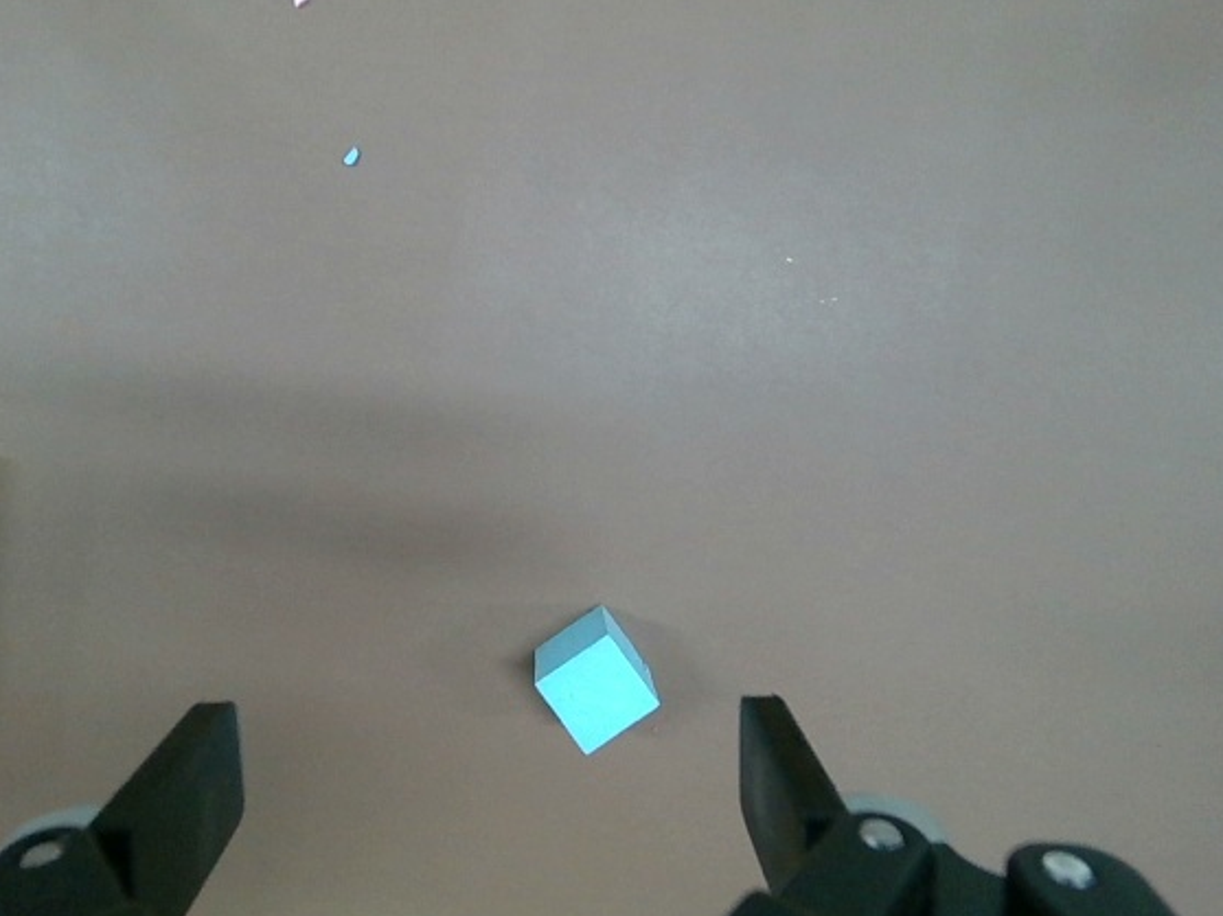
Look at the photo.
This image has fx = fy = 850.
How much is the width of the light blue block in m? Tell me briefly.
The true width of the light blue block is 0.063 meters.
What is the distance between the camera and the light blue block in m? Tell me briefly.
The z-distance from the camera to the light blue block is 0.538 meters.
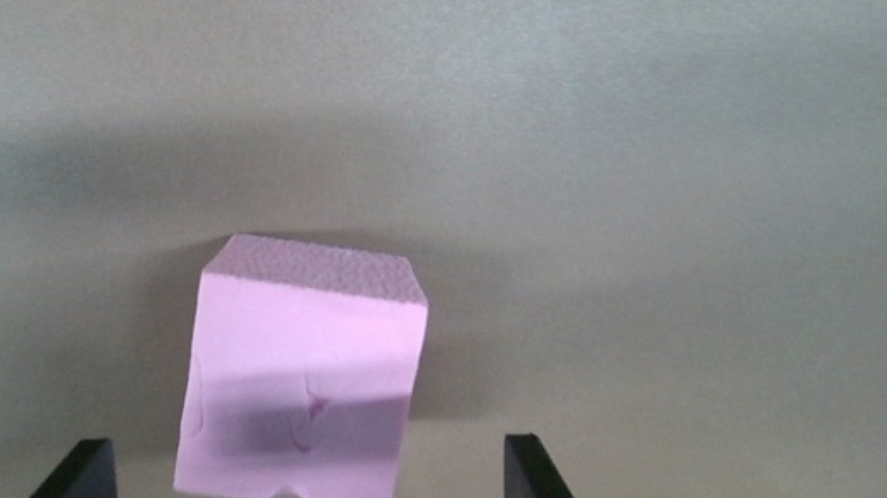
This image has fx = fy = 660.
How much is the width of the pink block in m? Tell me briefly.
The true width of the pink block is 0.060 meters.
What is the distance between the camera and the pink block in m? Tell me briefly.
The z-distance from the camera to the pink block is 0.176 meters.
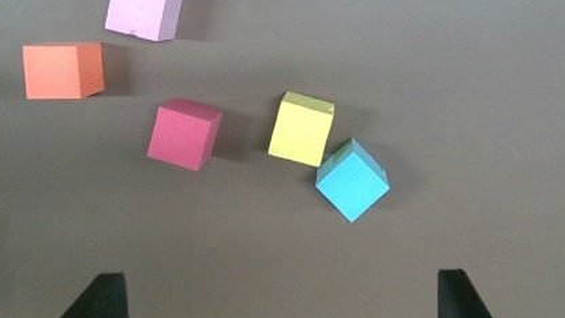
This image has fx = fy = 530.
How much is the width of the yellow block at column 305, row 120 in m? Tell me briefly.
The true width of the yellow block at column 305, row 120 is 0.058 meters.
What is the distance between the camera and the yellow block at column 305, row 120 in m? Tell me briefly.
The z-distance from the camera to the yellow block at column 305, row 120 is 0.572 meters.
